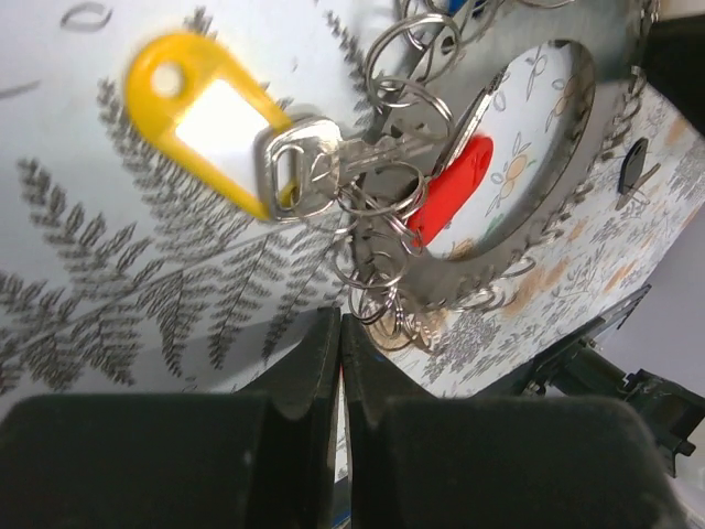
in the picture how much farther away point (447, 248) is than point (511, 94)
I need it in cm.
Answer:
Roughly 3.3cm
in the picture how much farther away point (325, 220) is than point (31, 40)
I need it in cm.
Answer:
Roughly 6.0cm
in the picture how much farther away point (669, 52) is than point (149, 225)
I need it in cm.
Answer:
Roughly 7.3cm
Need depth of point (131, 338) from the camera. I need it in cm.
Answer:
Roughly 10.2cm
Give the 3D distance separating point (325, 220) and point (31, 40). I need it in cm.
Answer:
Roughly 7.5cm
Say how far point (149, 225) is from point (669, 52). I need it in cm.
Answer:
Roughly 19.4cm
